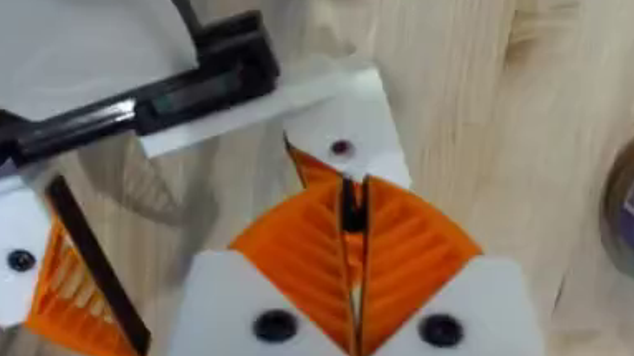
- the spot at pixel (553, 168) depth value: 44.0 cm
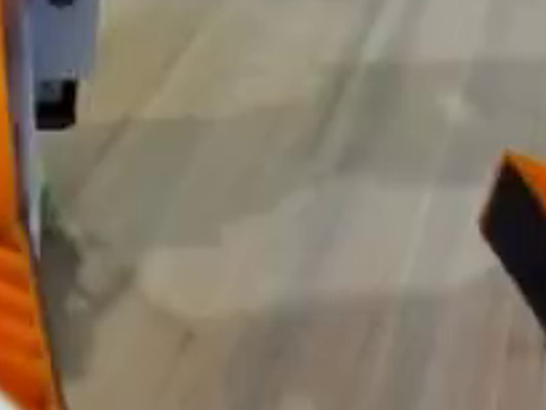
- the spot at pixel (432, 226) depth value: 45.7 cm
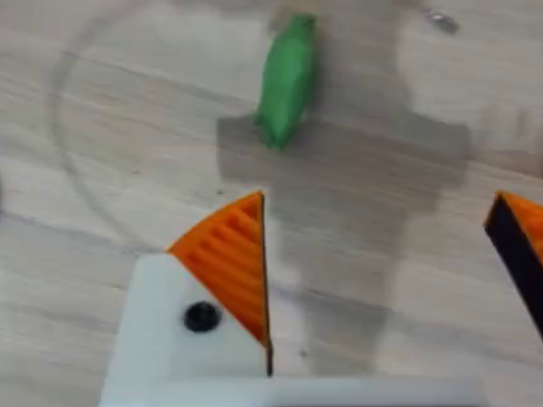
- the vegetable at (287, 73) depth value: 32.6 cm
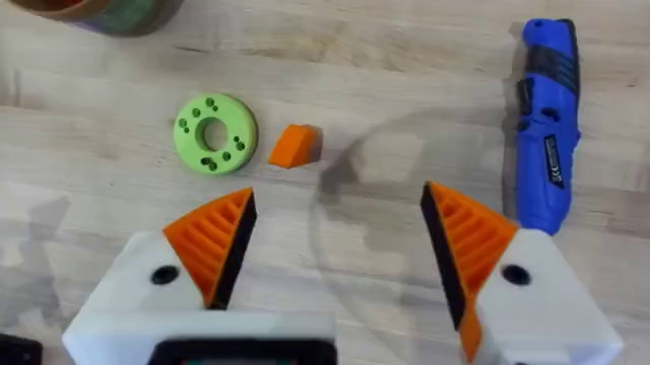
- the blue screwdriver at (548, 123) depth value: 34.2 cm
